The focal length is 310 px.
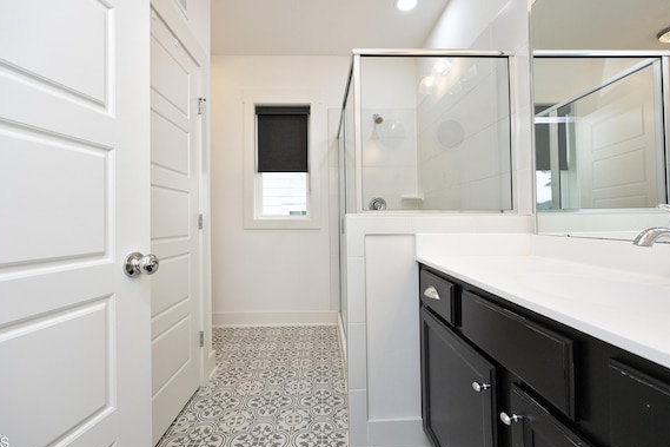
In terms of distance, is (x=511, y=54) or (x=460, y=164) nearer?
(x=511, y=54)

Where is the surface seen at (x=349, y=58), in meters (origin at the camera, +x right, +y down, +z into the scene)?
(0.15, -1.64, 3.02)

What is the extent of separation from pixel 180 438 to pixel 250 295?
1.56 m

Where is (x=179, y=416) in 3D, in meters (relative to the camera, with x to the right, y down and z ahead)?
(-0.81, 1.01, 1.70)

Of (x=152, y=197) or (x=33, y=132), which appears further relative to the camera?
(x=152, y=197)

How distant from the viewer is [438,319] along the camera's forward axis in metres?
1.17

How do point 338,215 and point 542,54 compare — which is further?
point 338,215

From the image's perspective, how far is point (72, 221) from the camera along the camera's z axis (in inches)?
27.7

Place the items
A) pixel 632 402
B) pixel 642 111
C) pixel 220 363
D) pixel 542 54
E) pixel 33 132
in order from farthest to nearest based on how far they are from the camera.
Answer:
pixel 220 363 → pixel 542 54 → pixel 642 111 → pixel 33 132 → pixel 632 402

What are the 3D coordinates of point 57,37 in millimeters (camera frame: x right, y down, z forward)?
(-581, -392, 663)

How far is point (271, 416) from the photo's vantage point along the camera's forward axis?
1673mm

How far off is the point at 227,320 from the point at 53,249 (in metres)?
2.57

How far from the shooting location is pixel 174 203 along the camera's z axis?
65.7 inches

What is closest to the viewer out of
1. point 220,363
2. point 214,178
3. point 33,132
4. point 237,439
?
point 33,132

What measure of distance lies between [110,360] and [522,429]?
0.98 meters

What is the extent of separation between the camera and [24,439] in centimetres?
62

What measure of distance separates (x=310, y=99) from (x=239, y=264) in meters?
1.75

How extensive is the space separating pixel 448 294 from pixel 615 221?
58 cm

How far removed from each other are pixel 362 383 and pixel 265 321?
1.82 meters

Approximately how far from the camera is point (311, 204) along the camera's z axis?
3.08 m

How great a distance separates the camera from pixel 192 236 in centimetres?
188

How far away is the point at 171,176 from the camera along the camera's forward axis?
164 cm

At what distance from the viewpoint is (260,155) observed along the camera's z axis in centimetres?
314
